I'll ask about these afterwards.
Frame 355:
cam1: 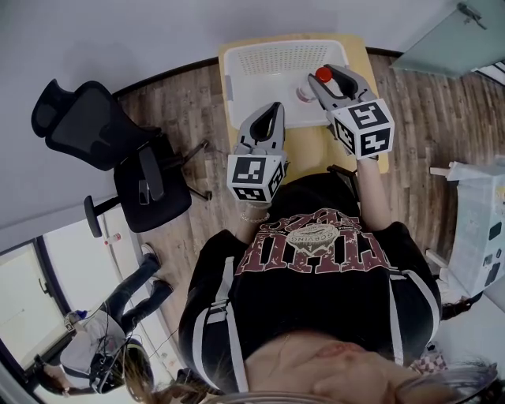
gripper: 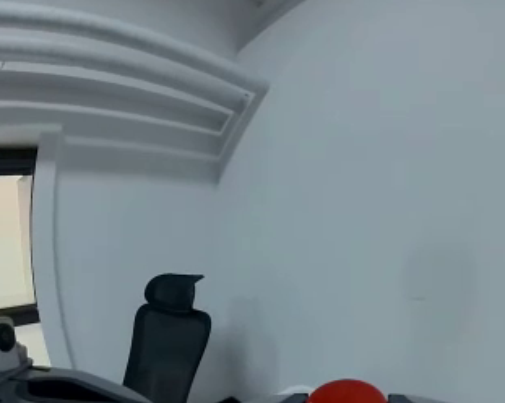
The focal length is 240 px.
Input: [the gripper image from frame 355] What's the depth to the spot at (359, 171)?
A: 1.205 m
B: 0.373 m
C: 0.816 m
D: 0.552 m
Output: C
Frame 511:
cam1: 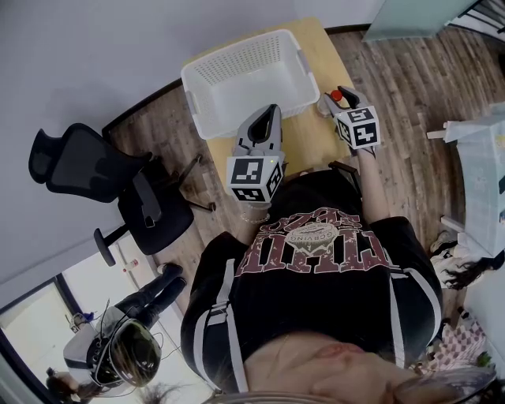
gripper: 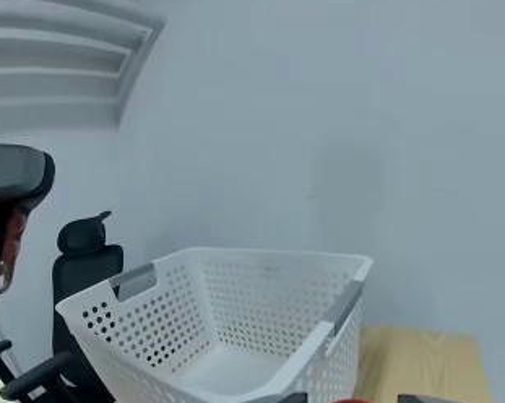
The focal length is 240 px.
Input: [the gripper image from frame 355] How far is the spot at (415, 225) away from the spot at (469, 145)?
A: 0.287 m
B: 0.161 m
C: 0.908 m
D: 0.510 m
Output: A
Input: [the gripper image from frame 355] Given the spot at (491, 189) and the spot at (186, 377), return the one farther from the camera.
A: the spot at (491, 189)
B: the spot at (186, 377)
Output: B
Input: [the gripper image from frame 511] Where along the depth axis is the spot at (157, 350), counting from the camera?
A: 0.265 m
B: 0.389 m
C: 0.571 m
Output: B
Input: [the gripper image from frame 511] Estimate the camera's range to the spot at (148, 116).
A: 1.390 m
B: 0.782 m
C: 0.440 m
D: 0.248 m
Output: A
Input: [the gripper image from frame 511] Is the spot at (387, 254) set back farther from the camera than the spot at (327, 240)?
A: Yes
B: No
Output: B
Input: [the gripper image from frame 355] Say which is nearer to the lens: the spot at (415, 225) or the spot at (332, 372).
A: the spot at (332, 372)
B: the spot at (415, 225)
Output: B
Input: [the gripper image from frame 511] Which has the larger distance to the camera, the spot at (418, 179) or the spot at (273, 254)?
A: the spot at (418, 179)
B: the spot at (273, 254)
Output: A
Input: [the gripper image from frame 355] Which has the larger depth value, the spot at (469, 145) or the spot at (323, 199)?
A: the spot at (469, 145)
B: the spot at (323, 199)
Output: B
